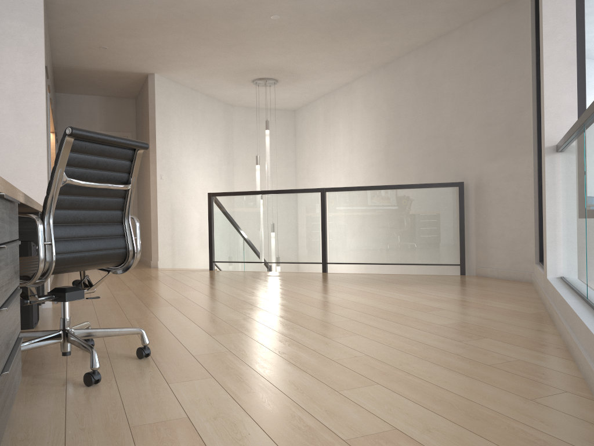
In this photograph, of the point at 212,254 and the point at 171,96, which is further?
the point at 171,96

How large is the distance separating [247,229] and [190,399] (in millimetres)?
4686

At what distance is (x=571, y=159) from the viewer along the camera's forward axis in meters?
2.97

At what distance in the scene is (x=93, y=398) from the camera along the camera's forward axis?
1.84m

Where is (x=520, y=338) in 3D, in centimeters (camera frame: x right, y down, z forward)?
(113, 59, 261)

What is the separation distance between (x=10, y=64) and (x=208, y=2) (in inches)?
74.6

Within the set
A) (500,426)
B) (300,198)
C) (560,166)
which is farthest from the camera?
(300,198)

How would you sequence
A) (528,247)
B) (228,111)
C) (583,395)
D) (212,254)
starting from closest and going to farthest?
1. (583,395)
2. (528,247)
3. (212,254)
4. (228,111)

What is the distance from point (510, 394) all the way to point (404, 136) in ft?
16.8

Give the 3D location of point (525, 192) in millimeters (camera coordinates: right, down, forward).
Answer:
(2156, -288, 4859)

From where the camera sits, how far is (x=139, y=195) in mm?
8326

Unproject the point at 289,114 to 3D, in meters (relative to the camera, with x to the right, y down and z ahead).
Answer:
(-0.15, -2.05, 9.69)

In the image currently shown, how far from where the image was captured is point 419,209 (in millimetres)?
5691

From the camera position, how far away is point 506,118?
505 centimetres

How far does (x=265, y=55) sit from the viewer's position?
6.46 metres

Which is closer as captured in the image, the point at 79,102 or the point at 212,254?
the point at 212,254

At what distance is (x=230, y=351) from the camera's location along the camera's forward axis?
8.15ft

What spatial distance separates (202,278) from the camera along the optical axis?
225 inches

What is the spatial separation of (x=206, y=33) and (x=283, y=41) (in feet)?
2.95

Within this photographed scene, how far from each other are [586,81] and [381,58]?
3.44 metres

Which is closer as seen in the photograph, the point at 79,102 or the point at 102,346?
the point at 102,346

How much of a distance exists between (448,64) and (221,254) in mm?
3544

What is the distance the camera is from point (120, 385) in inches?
78.0
